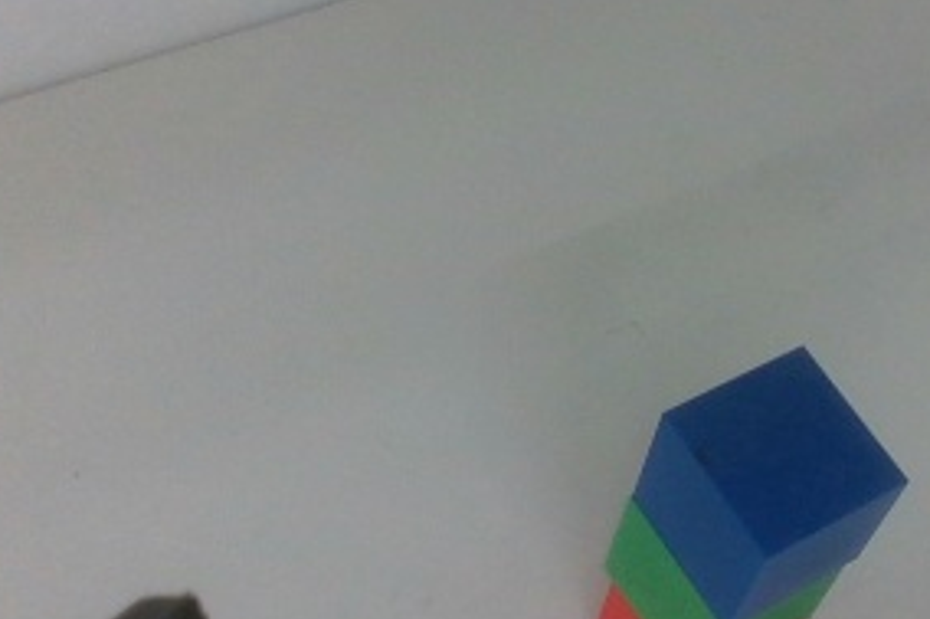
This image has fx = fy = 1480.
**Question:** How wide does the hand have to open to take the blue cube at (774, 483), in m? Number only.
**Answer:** 0.065

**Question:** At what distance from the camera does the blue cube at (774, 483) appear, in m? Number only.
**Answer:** 0.399

